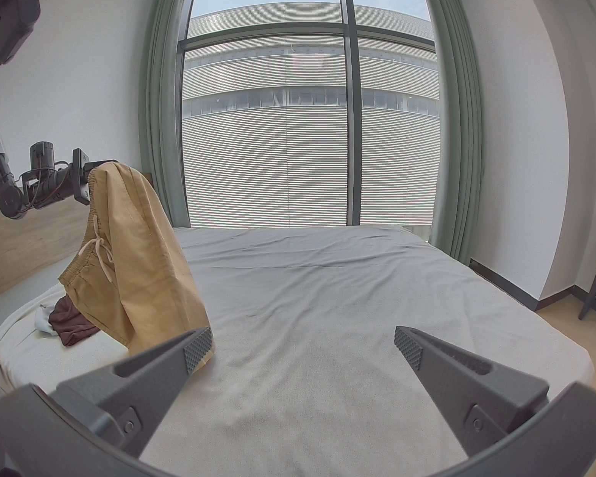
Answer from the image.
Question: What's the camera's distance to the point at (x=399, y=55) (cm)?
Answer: Looks like 109.1 cm.

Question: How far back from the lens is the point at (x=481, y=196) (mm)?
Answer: I'd say 1206 mm.

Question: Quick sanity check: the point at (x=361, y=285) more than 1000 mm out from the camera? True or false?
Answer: false

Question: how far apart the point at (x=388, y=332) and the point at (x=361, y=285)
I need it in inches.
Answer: The distance is about 9.5 in.

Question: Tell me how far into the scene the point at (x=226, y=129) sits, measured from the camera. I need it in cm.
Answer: Close to 139.2 cm.

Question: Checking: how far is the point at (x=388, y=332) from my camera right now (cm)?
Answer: 44.6 cm.

